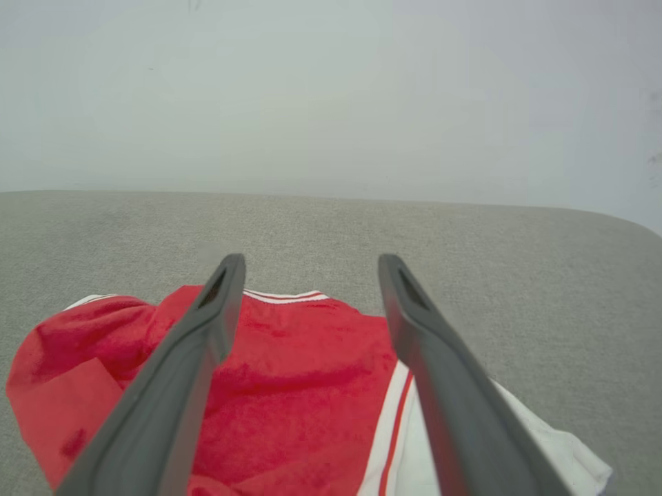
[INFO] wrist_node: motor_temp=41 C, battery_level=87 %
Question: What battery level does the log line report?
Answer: The log line reports a battery level of 87 %.

Question: The spot at (201, 348) closer than 6 centimeters to the lens? Reply YES or NO.
Answer: NO

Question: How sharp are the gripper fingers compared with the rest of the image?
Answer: The gripper fingers look soft and blurry, while the fabric behind them is clearer.

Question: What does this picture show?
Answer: Two dark gripper fingers reach over a crumpled red and white piece of fabric lying on a grey textured surface, with a pale wall behind.

Question: What's the spatial distance between the spot at (83, 151) and the spot at (508, 434), in cm?
Answer: about 84.2 centimeters

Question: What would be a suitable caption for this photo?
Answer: A gripper poised over crumpled red and white fabric.

